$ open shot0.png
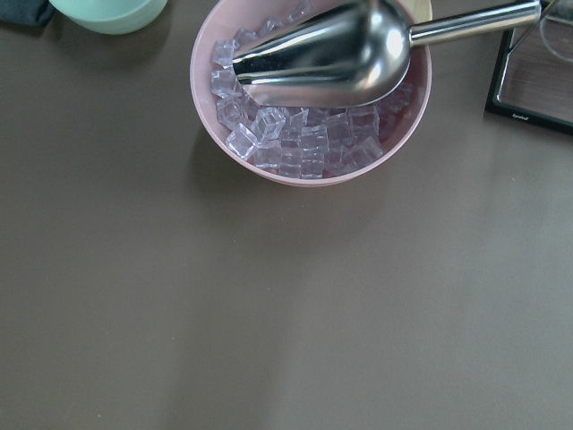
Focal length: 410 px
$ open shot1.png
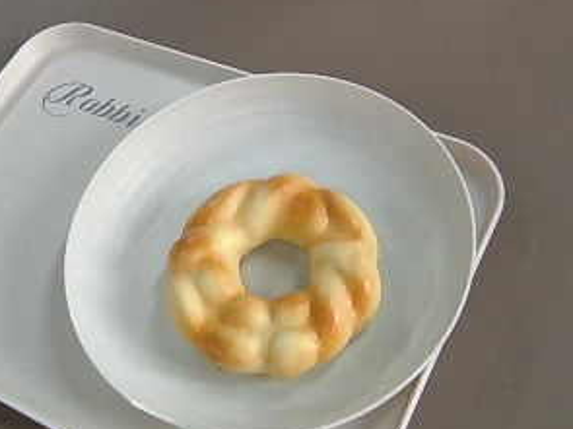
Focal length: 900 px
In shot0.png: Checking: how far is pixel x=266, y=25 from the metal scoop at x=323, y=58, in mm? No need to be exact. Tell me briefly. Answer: Somewhere around 124 millimeters.
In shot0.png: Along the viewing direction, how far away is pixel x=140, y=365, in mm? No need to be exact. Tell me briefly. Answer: Depth: 387 millimeters.
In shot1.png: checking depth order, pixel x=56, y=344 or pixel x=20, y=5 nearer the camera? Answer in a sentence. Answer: Pretty sure it's pixel x=56, y=344.
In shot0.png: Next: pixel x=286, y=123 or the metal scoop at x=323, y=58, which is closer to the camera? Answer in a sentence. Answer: The metal scoop at x=323, y=58 is closer to the camera.
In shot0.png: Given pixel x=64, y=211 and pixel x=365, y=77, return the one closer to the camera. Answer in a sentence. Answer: It's pixel x=365, y=77.
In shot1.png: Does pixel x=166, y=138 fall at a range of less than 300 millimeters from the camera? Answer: No
